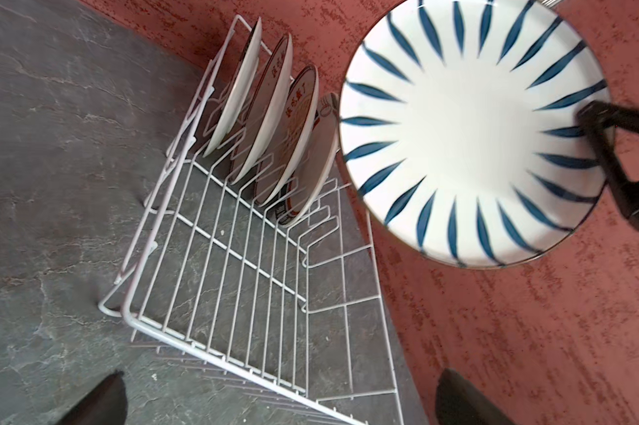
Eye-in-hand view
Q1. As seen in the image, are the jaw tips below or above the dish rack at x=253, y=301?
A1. Below.

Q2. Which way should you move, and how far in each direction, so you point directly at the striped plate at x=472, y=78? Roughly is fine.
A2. 152 mm right and 49 mm up.

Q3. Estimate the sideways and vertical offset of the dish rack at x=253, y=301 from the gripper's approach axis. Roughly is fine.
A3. 31 mm left and 205 mm down.

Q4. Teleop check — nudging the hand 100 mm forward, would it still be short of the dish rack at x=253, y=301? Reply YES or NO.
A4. YES.

